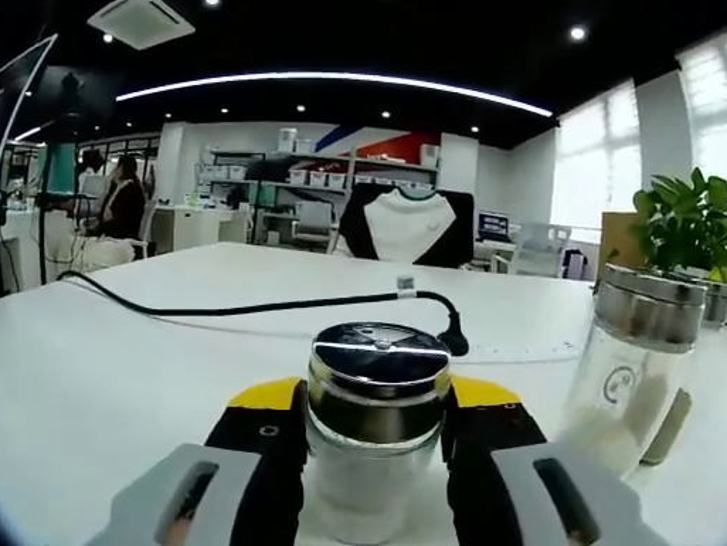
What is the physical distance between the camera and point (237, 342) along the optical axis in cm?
25.8

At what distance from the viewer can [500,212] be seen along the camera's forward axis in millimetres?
4765

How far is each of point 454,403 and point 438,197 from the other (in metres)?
0.970

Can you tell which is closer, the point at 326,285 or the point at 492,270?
the point at 326,285

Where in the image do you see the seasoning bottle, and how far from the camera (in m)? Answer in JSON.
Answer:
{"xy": [377, 429], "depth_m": 0.080}

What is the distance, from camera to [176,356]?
20.6 cm

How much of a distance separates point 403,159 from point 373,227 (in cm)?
420.5

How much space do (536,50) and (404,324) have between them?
3.493 metres

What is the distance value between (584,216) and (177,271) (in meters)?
3.646

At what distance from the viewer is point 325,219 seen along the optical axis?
430.3 cm

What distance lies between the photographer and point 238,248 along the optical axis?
77.0 cm

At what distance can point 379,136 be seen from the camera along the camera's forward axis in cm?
480.8

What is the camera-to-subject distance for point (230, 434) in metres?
0.068

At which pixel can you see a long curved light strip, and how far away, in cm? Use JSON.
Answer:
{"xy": [340, 77], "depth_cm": 312.4}

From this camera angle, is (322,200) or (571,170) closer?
(571,170)

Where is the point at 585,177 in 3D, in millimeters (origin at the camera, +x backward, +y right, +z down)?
(-2609, 2575, -1048)

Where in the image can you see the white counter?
(84, 365)

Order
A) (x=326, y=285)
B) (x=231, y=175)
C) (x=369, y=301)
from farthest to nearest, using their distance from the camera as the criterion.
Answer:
(x=231, y=175) > (x=326, y=285) > (x=369, y=301)

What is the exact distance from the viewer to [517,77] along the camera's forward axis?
2779 mm

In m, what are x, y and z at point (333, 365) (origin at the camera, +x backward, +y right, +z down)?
(-0.087, -0.009, 0.028)
